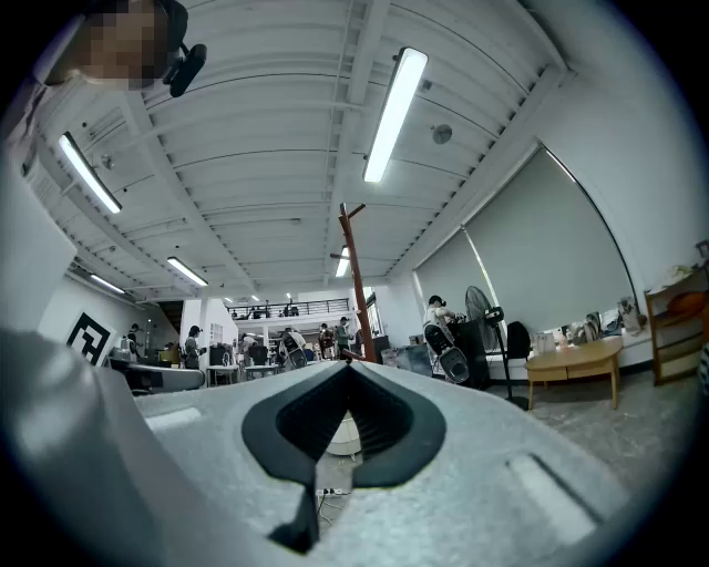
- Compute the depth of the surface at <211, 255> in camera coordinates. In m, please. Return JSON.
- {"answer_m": 2.617}
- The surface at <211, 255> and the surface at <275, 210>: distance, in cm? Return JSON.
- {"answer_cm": 177.7}
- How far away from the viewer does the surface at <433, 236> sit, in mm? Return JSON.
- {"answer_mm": 2878}
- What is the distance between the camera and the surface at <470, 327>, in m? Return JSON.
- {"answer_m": 2.069}
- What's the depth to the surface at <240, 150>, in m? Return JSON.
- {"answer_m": 1.209}
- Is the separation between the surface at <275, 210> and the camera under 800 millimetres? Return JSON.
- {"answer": false}
